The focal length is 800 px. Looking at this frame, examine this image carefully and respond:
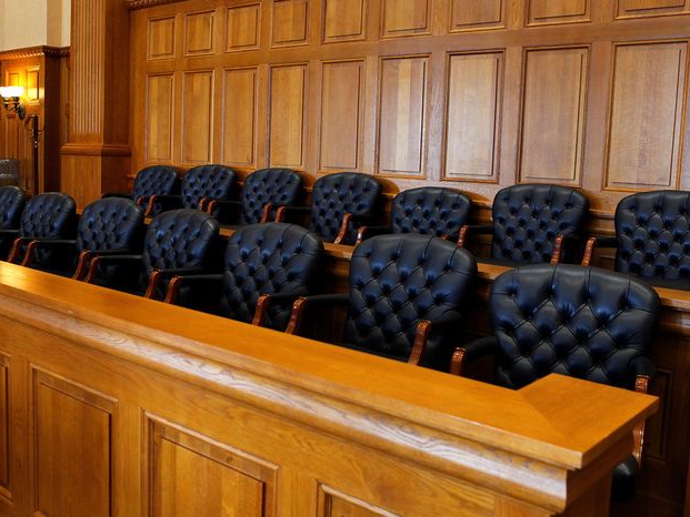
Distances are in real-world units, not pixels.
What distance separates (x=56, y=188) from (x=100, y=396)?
7.41 m

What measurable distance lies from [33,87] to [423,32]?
5.14 m

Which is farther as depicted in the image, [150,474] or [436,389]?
[150,474]

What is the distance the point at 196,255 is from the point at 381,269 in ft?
3.87

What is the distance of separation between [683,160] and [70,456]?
3575 mm

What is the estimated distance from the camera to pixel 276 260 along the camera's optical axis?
3.41 m

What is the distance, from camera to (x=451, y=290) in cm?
286

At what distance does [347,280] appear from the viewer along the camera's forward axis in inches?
138

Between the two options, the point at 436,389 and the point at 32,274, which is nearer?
the point at 436,389

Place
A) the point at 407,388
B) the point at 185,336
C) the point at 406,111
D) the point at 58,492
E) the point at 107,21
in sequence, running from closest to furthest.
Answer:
the point at 407,388, the point at 185,336, the point at 58,492, the point at 406,111, the point at 107,21

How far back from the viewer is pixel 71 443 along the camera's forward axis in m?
1.98

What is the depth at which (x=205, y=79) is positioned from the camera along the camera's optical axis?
6.58 metres

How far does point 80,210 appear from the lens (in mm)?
7086

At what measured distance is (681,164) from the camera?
4334 millimetres

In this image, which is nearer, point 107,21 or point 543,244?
point 543,244

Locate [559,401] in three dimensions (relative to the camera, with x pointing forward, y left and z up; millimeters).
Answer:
(1318, -350, -233)

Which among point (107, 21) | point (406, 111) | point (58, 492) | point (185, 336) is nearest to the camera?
point (185, 336)

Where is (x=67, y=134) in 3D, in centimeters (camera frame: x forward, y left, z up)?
(845, 298, 133)

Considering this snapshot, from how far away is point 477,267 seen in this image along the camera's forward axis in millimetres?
2945

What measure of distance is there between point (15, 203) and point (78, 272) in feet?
5.13

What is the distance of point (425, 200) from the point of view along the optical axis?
16.1 ft

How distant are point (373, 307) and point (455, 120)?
2.44 metres

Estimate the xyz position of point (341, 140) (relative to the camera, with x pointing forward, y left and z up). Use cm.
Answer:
(569, 2, 84)
